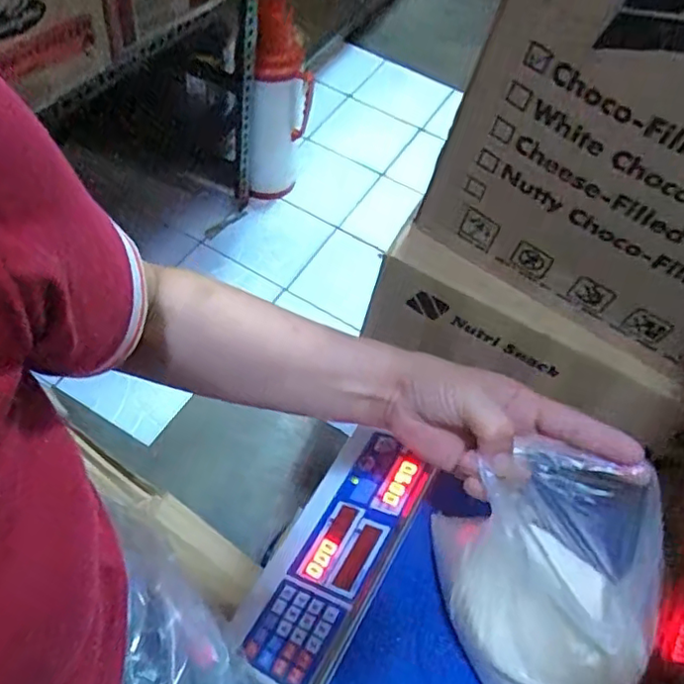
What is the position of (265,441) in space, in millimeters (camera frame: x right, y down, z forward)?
(-128, 167, 992)

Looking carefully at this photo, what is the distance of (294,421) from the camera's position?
98.7cm

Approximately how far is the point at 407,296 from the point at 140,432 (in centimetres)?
50.0

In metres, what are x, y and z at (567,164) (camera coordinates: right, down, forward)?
(0.213, -0.167, 0.584)

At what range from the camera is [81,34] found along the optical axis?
25.01 inches

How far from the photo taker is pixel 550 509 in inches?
14.98

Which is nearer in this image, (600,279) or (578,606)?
(578,606)

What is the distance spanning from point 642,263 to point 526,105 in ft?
0.665

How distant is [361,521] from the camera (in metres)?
0.570

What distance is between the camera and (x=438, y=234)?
757 millimetres

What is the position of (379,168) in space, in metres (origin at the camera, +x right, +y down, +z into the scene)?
(0.085, -0.395, 1.393)

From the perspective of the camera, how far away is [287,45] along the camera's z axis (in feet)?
3.350

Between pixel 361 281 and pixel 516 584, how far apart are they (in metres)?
0.948

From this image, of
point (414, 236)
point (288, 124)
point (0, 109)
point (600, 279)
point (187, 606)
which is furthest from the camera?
point (288, 124)

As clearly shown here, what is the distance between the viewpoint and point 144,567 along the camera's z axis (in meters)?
0.475

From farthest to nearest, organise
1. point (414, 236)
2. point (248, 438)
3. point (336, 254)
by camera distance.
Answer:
1. point (336, 254)
2. point (248, 438)
3. point (414, 236)

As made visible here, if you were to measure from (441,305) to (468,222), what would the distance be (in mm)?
105

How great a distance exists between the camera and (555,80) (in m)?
0.532

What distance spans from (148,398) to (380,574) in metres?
0.597

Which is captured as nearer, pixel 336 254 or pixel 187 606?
pixel 187 606

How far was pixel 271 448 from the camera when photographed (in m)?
0.991

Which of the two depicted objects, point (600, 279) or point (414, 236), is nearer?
point (600, 279)

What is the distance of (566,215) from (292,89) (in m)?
0.639
